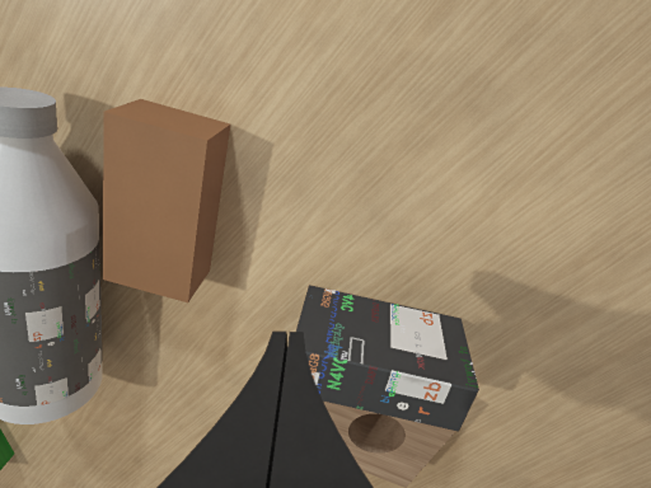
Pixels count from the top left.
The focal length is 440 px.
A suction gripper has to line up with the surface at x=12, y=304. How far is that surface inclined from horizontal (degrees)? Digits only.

20

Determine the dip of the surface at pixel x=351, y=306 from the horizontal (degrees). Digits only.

90

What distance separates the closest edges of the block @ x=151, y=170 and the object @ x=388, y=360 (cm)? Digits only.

5.8

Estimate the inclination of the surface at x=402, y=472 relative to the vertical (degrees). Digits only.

90

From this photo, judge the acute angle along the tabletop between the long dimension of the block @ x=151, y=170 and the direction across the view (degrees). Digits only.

76

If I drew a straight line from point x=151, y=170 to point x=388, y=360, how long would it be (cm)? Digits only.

14.0

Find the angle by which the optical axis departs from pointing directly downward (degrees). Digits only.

28

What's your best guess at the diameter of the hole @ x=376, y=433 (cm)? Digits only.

3.4

